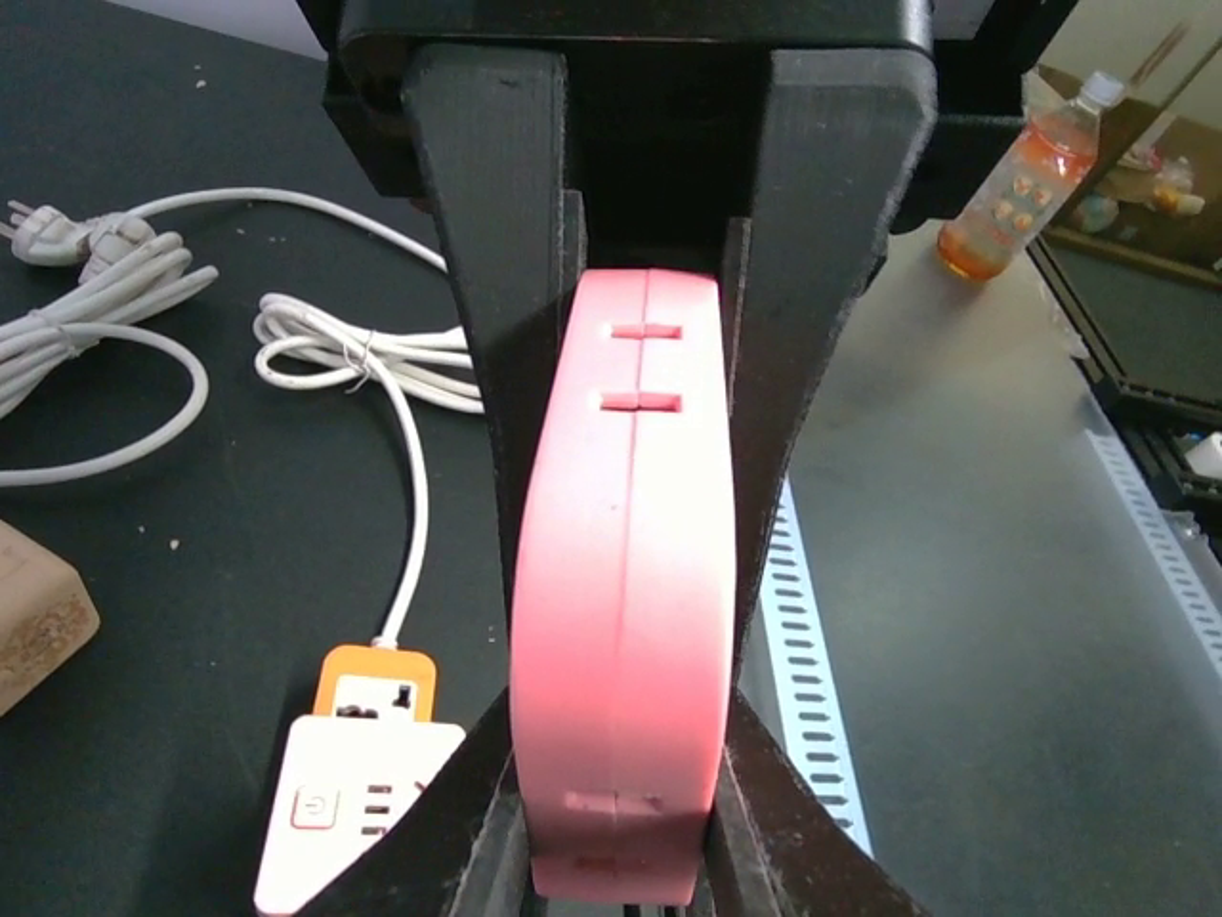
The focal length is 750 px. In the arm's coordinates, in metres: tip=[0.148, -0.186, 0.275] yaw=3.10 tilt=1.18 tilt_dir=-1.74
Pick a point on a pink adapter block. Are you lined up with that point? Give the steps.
Pink adapter block: at (621, 644)
Spot straight below the gripper: (618, 723)
Offset right in the image ≈ -0.011 m
Offset up in the image ≈ -0.007 m (measured parallel to the ground, though from here the point appears above the landing spot)
Image right, in the arm's axes = (cos(yaw), sin(yaw)) = (cos(3.10), sin(3.10)) = (-0.999, 0.042)
Image up, in the arm's axes = (-sin(yaw), cos(yaw)) = (-0.042, -0.999)
Move = offset right × image right + offset up × image up = -0.011 × (-0.999, 0.042) + (-0.007) × (-0.042, -0.999) = (0.011, 0.007) m
Target = tip + move = (0.148, -0.186) + (0.011, 0.007) = (0.159, -0.179) m
Length of the move = √(0.011² + 0.007²) = 0.013 m
Lined up (within 0.02 m)? 0.013 < 0.02, so yes
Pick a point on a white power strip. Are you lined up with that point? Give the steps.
White power strip: at (358, 772)
Spot straight below the gripper: (618, 723)
Offset right in the image ≈ -0.038 m
Offset up in the image ≈ 0.045 m (measured parallel to the ground, though from here the point appears below the landing spot)
Image right, in the arm's axes = (cos(yaw), sin(yaw)) = (cos(3.10), sin(3.10)) = (-0.999, 0.042)
Image up, in the arm's axes = (-sin(yaw), cos(yaw)) = (-0.042, -0.999)
Move = offset right × image right + offset up × image up = -0.038 × (-0.999, 0.042) + 0.045 × (-0.042, -0.999) = (0.036, -0.047) m
Target = tip + move = (0.148, -0.186) + (0.036, -0.047) = (0.184, -0.233) m
Length of the move = √(0.036² + (-0.047)²) = 0.059 m
Lined up (within 0.02 m)? 0.059 ≥ 0.02, so no
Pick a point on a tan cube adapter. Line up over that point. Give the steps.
Tan cube adapter: at (48, 616)
Spot straight below the gripper: (618, 723)
Offset right in the image ≈ -0.168 m
Offset up in the image ≈ 0.105 m
Image right, in the arm's axes = (cos(yaw), sin(yaw)) = (cos(3.10), sin(3.10)) = (-0.999, 0.042)
Image up, in the arm's axes = (-sin(yaw), cos(yaw)) = (-0.042, -0.999)
Move = offset right × image right + offset up × image up = -0.168 × (-0.999, 0.042) + 0.105 × (-0.042, -0.999) = (0.163, -0.112) m
Target = tip + move = (0.148, -0.186) + (0.163, -0.112) = (0.311, -0.298) m
Length of the move = √(0.163² + (-0.112)²) = 0.198 m
Lined up already (within 0.02 m)? 0.198 ≥ 0.02, so no
